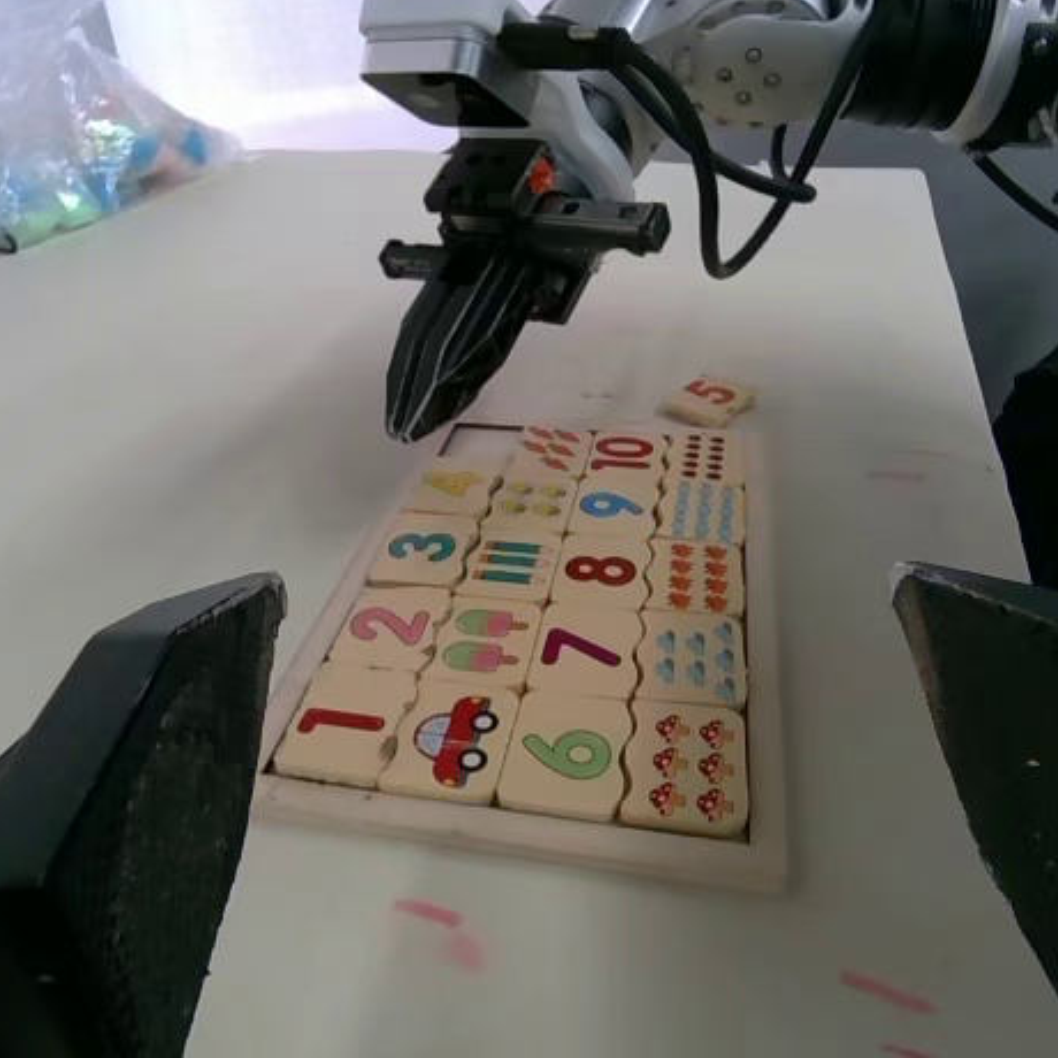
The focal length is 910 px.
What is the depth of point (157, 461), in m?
0.354
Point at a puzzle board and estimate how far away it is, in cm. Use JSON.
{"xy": [534, 672], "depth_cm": 24.2}
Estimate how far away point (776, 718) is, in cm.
23.0
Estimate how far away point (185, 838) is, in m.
0.072
